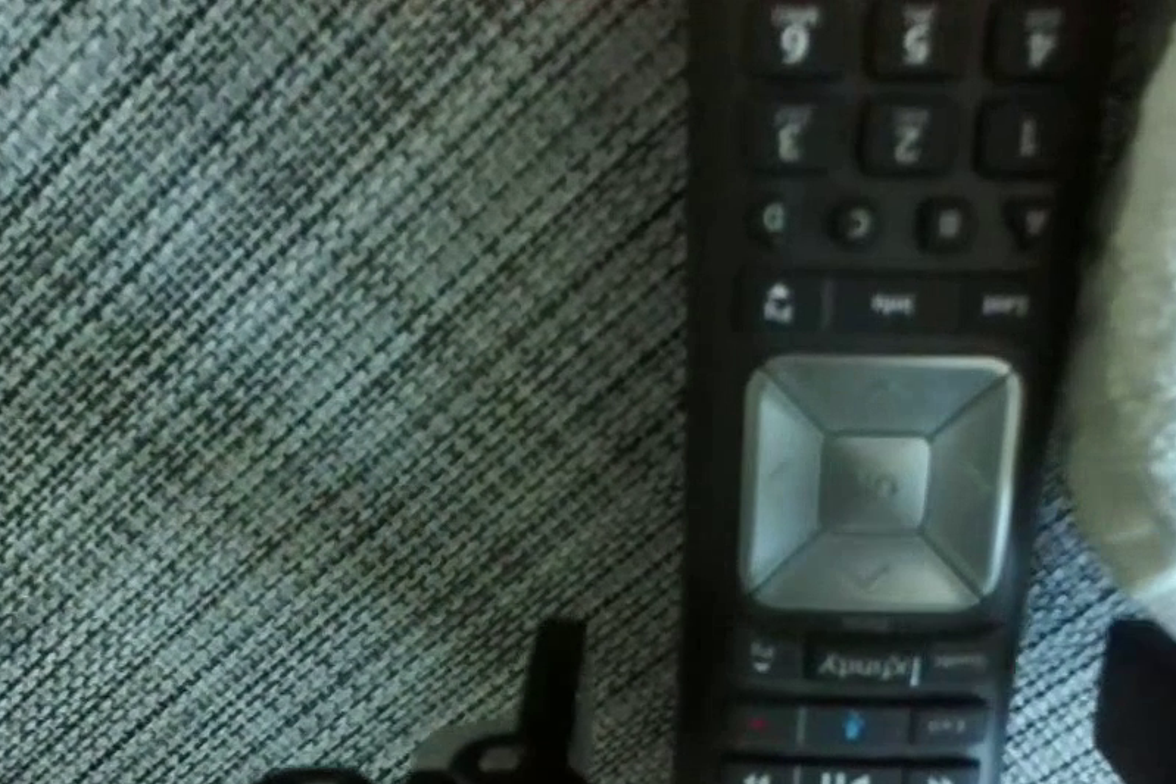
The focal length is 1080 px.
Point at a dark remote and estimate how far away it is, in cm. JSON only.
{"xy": [894, 136], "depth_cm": 12.0}
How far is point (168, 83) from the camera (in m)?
0.145
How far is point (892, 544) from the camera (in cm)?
13.8
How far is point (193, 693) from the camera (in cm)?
18.2
